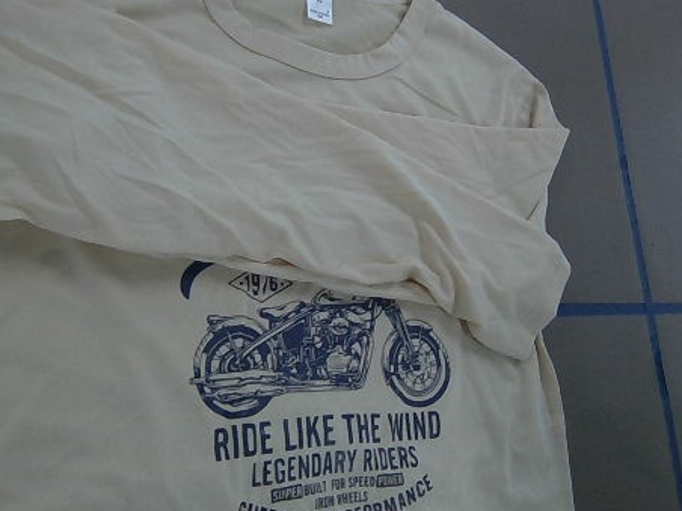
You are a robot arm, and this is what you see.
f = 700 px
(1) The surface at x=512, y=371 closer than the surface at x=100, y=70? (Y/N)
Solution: N.
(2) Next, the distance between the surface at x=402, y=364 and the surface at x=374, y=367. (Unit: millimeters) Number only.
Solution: 21
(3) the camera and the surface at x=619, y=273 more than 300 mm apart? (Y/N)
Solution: Y.
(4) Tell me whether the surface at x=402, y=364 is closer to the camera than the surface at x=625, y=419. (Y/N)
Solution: Y.
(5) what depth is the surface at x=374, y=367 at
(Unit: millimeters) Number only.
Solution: 436
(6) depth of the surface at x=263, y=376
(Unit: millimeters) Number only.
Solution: 394
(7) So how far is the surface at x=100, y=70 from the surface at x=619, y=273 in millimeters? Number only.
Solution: 434
